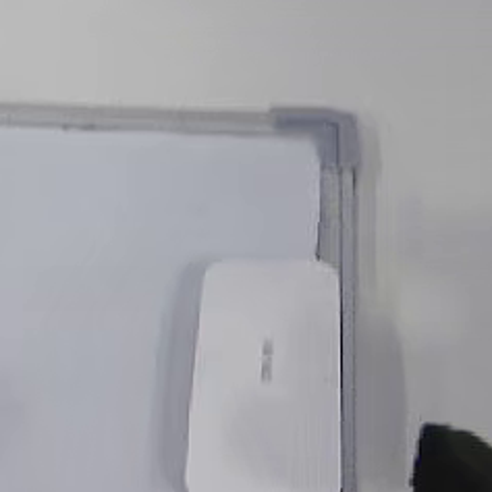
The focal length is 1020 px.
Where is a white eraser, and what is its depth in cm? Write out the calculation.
Location: (264, 410)
Edge pixels: (192, 395), (339, 395)
Apparent span = 339 - 192 = 147 px
Actual span: about 6.3 cm
Depth = focal length * actual span / apparent span = 1020 * 6.3 / 147 = 43.7 cm
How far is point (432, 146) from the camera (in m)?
0.553
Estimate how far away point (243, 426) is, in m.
0.428
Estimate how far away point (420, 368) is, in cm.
46.3
